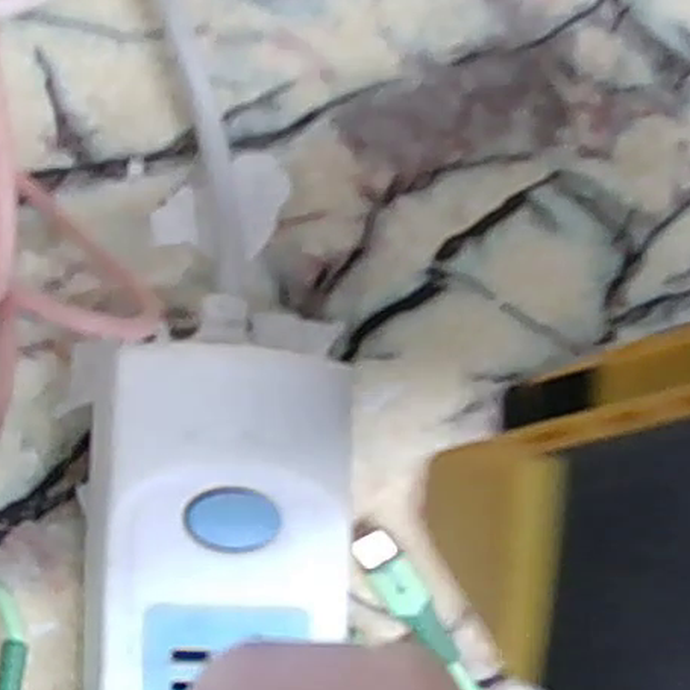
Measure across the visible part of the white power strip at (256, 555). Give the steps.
True size ≈ 5.3 cm
Endpoints: (87, 555), (349, 555)
Size in pixels = 349 - 87 = 262 px
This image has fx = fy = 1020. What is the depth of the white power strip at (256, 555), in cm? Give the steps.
Depth = focal length × true size / size in pixels = 1020 × 5.3 / 262 = 20.6 cm
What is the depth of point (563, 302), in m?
0.268
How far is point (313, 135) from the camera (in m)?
0.253
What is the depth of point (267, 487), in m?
0.199
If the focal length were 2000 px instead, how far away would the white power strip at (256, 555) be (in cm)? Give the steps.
Depth = focal length × true size / size in pixels = 2000 × 5.3 / 262 = 40.5 cm
